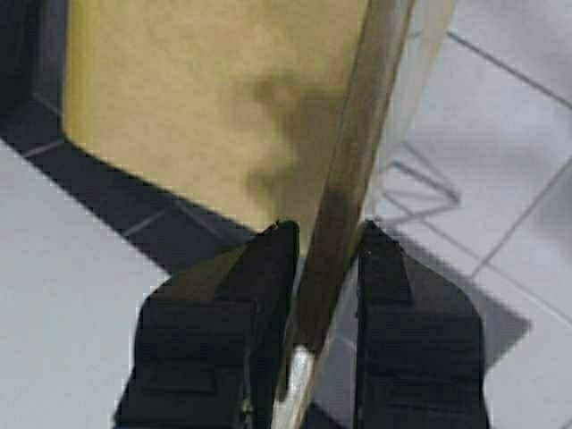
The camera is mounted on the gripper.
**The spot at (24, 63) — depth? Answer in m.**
The camera is 1.120 meters from the spot at (24, 63).

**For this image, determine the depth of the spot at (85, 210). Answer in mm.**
Depth: 1096 millimeters.

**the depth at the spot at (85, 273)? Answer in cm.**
The camera is 98.4 centimeters from the spot at (85, 273).

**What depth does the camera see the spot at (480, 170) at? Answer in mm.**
Roughly 913 millimeters from the viewpoint.

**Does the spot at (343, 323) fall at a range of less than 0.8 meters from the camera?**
No

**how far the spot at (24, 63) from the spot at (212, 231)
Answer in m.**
They're about 0.494 meters apart.

